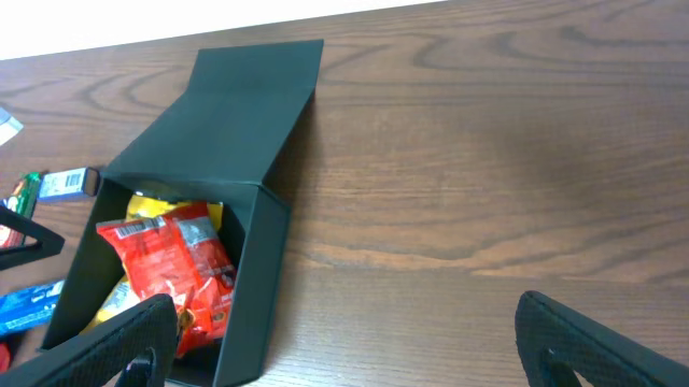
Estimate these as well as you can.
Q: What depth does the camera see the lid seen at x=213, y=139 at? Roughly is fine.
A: roughly 39 centimetres
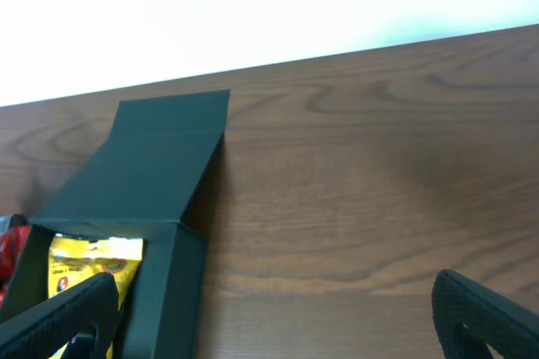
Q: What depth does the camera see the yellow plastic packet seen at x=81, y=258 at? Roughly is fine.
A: roughly 40 centimetres
